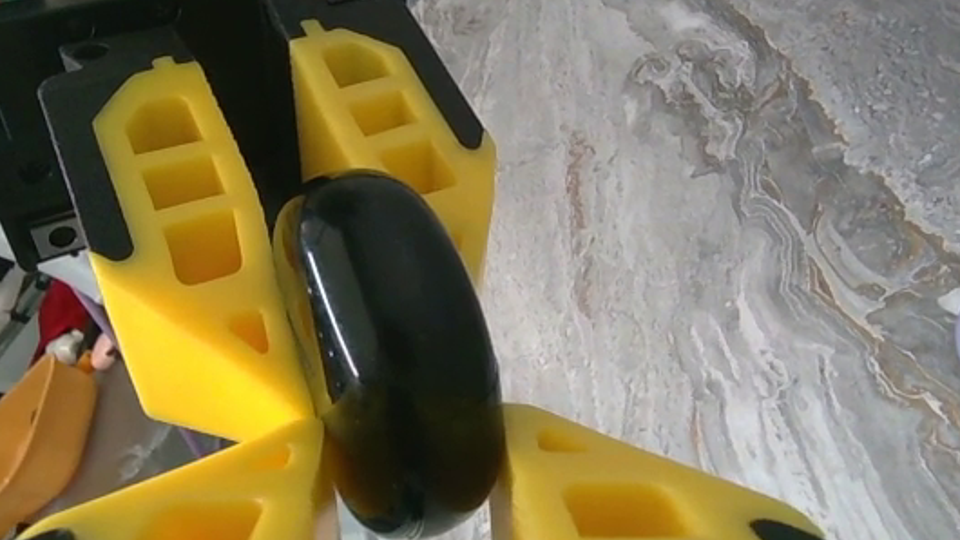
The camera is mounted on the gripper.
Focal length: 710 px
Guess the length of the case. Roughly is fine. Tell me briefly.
In the real world, the longest dimension of the case is about 4 centimetres.
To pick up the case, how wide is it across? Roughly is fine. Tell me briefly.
The real width of the case is roughly 2 centimetres.
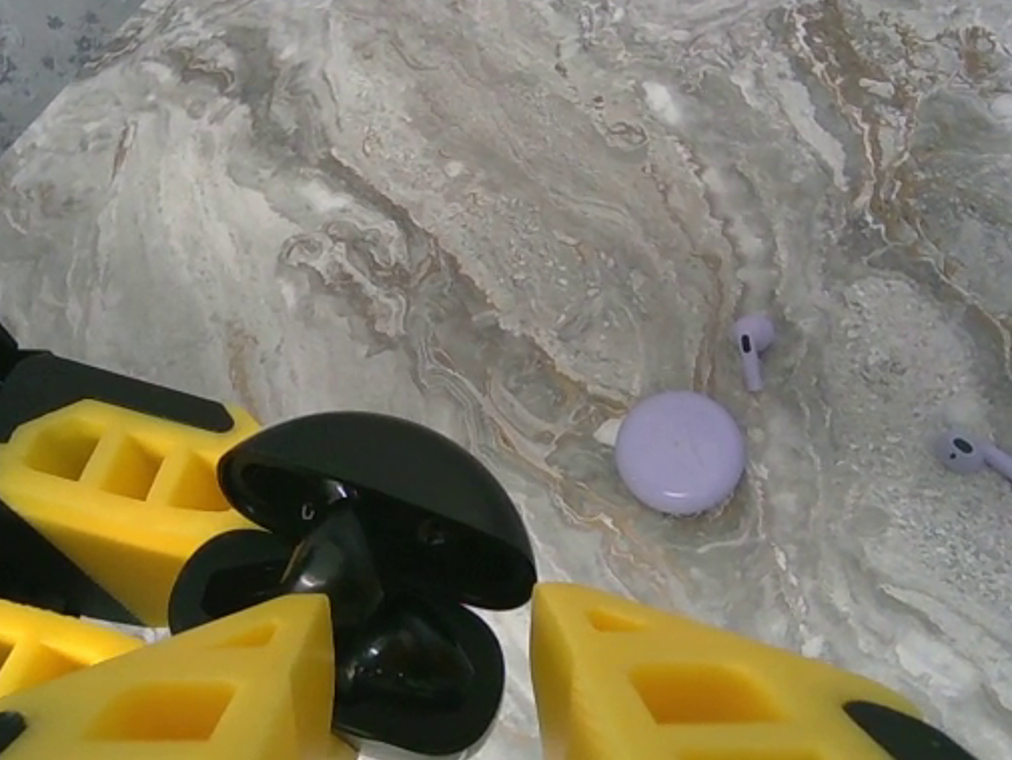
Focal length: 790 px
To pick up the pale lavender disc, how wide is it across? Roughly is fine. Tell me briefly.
The real width of the pale lavender disc is roughly 5 centimetres.
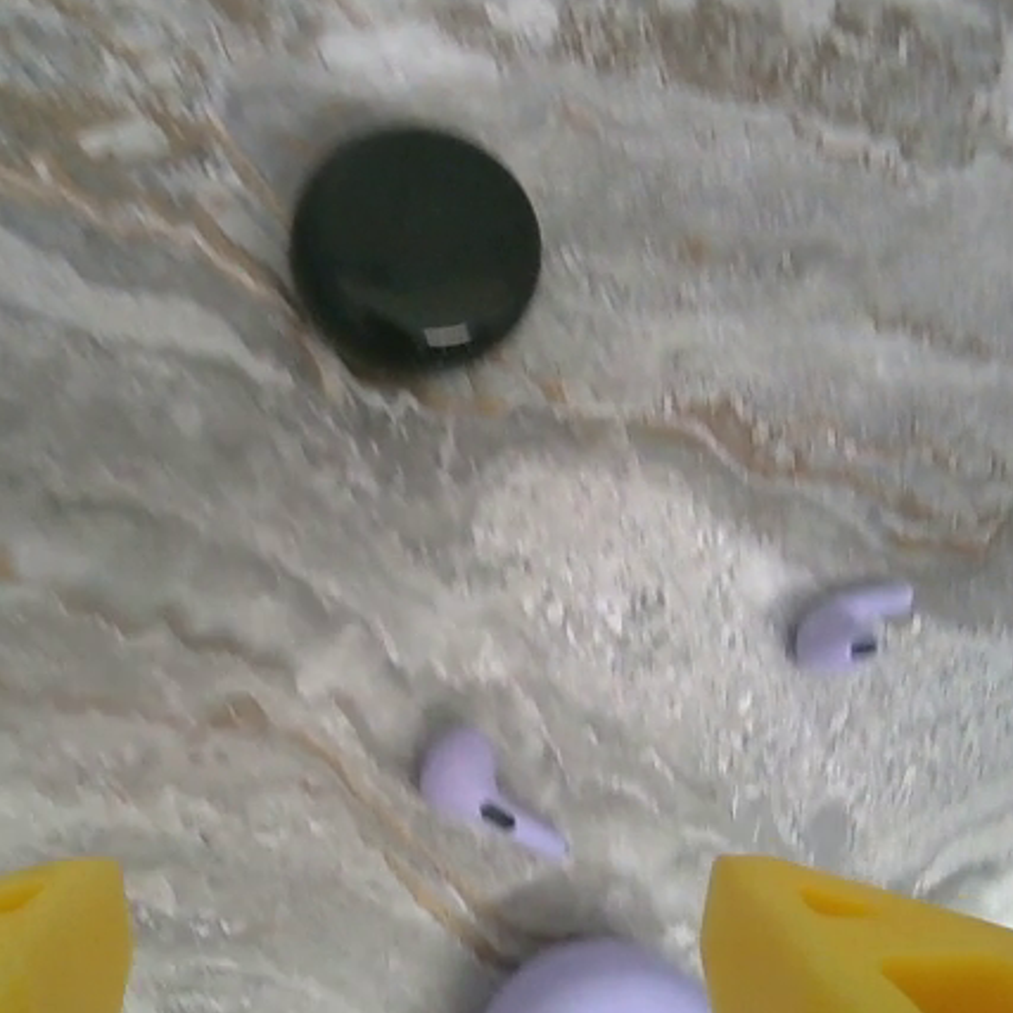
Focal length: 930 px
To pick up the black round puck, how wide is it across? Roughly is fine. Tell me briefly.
The real width of the black round puck is roughly 5 centimetres.
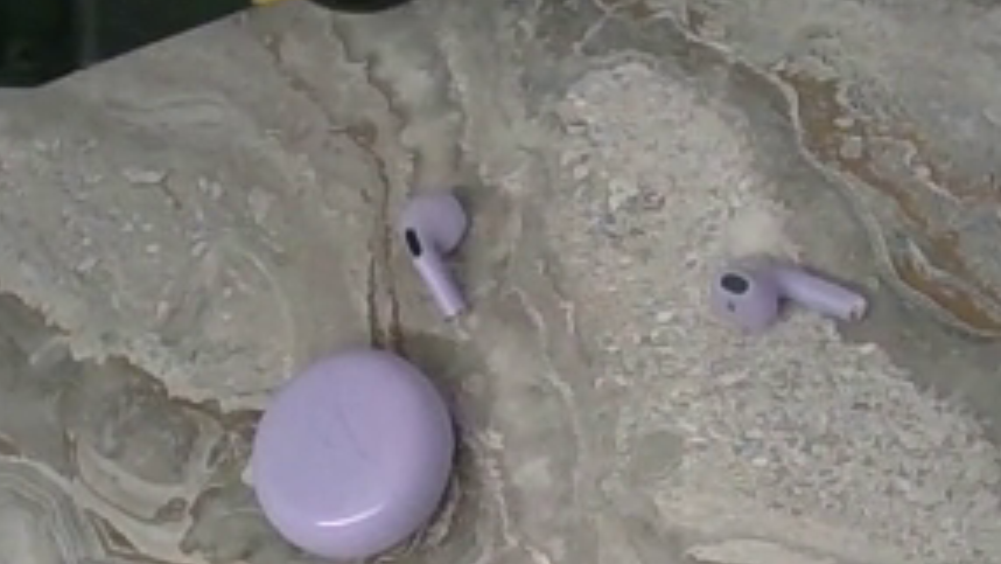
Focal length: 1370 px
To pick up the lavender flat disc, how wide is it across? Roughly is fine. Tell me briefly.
The real width of the lavender flat disc is roughly 5 centimetres.
